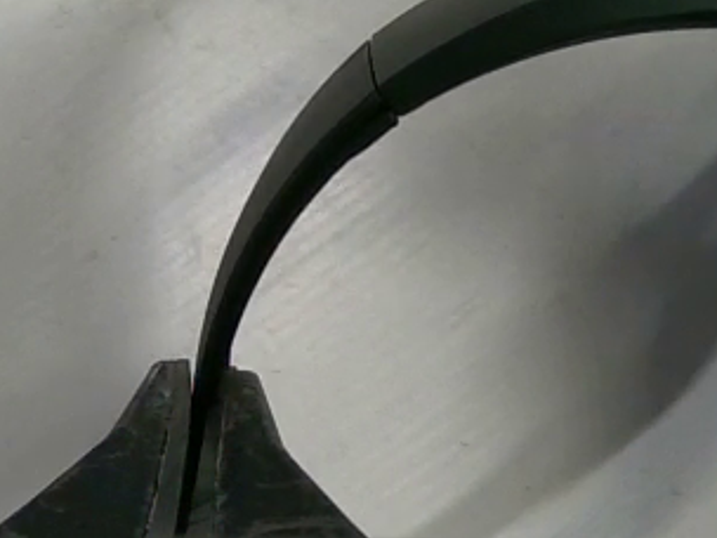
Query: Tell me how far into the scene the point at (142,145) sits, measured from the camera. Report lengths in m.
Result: 0.173 meters
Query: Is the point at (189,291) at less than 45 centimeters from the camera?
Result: Yes
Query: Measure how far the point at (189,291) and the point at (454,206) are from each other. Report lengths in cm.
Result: 5.9 centimeters
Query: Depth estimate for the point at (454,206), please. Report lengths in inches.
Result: 7.9 inches
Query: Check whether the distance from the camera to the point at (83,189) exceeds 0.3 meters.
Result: No
